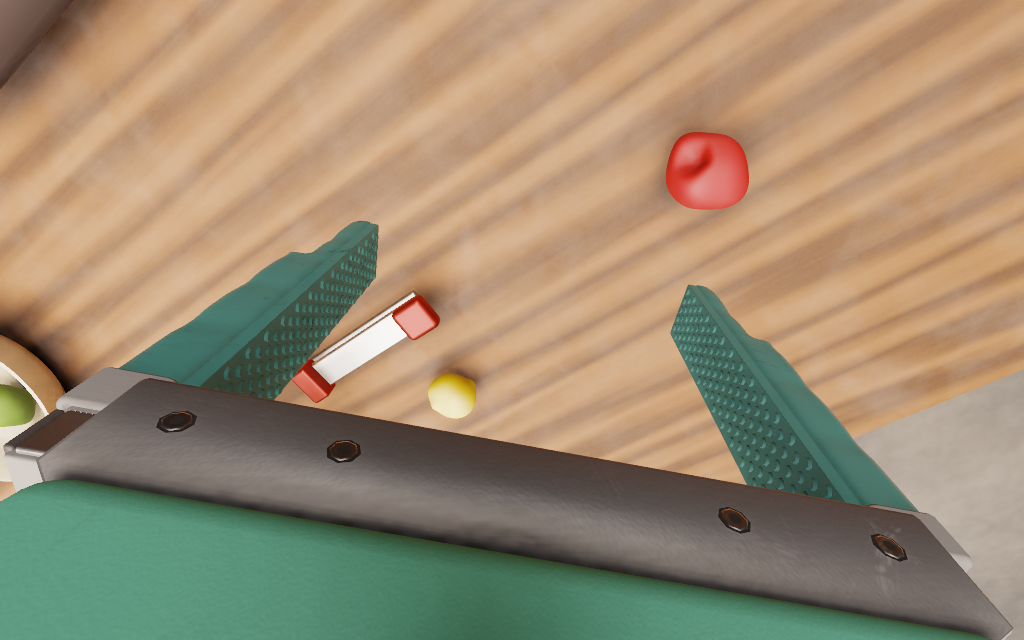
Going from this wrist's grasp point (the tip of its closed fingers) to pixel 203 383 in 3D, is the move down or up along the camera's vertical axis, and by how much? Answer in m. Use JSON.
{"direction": "down", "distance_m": 0.029}

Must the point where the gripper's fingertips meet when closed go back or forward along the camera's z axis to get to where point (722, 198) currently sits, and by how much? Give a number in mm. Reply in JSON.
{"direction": "forward", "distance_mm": 116}

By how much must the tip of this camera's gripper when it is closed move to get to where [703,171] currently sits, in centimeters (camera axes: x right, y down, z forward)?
(11.6, -7.9, 10.8)

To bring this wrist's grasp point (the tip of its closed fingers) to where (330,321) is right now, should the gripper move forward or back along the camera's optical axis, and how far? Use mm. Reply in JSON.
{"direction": "back", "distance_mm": 45}

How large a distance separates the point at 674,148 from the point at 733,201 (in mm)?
53

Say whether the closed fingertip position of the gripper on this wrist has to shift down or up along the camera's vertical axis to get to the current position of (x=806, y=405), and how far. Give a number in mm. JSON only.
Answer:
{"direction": "down", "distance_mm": 39}

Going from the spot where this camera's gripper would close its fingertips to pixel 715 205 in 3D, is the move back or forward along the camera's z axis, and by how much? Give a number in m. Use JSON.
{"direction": "forward", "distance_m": 0.121}

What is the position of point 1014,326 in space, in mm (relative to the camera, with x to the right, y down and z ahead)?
(407, 5, 398)

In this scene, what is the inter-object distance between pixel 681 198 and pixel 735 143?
0.047 metres

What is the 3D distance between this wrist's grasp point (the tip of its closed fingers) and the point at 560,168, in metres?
0.187

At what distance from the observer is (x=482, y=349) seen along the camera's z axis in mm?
438

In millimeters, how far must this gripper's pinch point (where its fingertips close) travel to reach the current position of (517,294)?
205

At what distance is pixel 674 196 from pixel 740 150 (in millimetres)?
49

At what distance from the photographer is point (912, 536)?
0.077m

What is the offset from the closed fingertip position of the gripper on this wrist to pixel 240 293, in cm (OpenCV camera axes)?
(-7.8, 1.0, -8.0)

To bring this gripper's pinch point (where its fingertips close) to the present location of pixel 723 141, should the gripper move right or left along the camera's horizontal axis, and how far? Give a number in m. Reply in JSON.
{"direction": "right", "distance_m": 0.130}

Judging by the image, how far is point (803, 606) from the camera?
0.063m

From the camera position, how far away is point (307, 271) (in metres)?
0.146

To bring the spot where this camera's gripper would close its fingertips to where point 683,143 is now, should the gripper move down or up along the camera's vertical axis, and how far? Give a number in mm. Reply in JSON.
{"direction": "up", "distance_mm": 102}

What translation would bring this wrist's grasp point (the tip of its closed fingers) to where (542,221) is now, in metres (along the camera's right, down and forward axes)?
(0.016, -0.060, 0.176)
